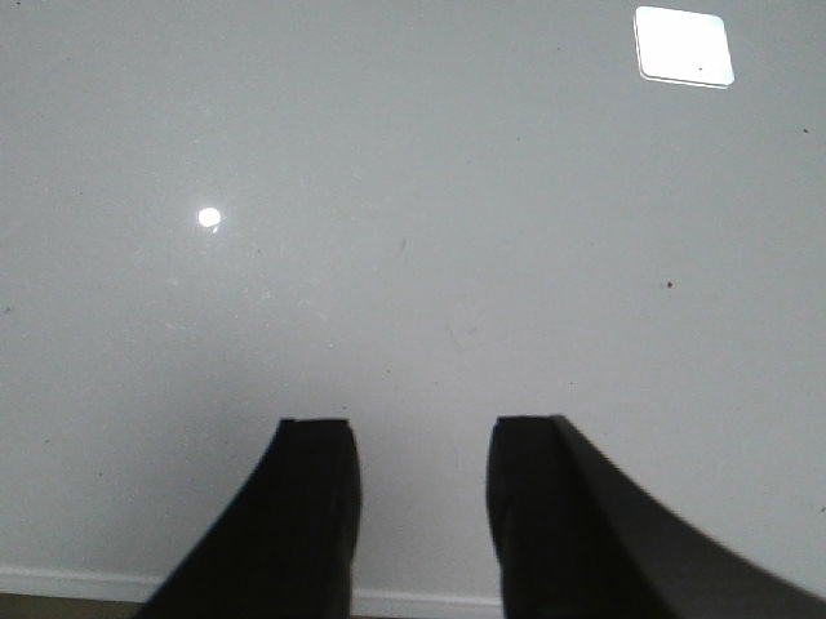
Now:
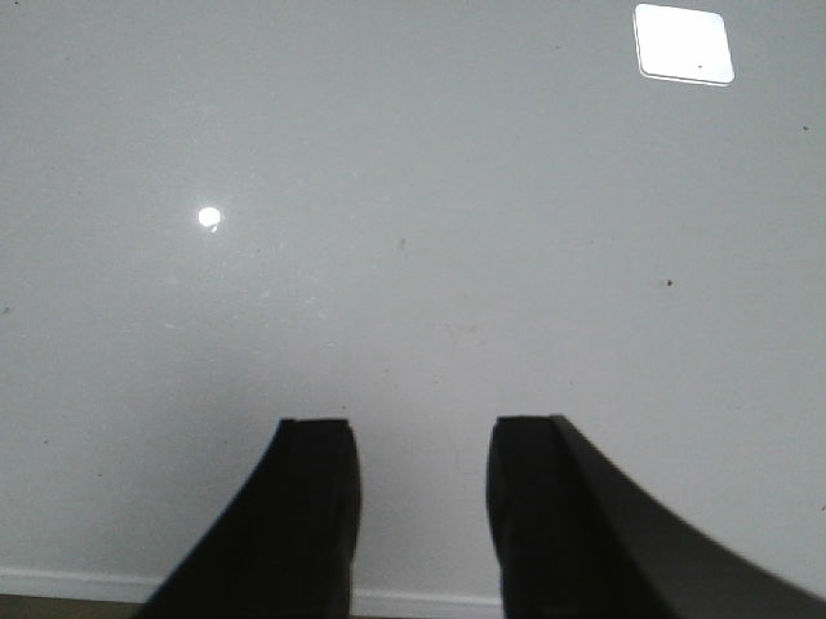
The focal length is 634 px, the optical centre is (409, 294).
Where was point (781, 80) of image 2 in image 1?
[781, 82]
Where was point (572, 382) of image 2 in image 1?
[572, 383]
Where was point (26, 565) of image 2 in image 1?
[27, 564]
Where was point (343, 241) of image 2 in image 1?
[344, 242]
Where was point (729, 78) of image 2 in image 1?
[729, 80]
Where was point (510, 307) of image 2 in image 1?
[510, 308]
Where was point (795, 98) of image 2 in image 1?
[795, 100]
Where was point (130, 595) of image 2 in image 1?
[131, 594]
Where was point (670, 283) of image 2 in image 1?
[670, 284]
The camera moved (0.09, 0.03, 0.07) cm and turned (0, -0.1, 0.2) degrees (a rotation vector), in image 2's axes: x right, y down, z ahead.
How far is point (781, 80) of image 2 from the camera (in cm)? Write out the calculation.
Match in image 1: (781, 82)
Lens distortion: small
Corrected for the turn = (781, 82) rotated by (0, 0.1, -0.2) degrees = (782, 80)
Shift in x = 782 - 781 = 1 px, too small to triangulate
Depth by eye: about 43.2 cm
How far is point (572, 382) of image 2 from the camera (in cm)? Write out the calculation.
Match in image 1: (572, 383)
Lens distortion: small
Corrected for the turn = (572, 383) rotated by (0, 0.1, -0.2) degrees = (573, 382)
Shift in x = 573 - 572 = 1 px, too small to triangulate
Depth by eye: about 32.6 cm
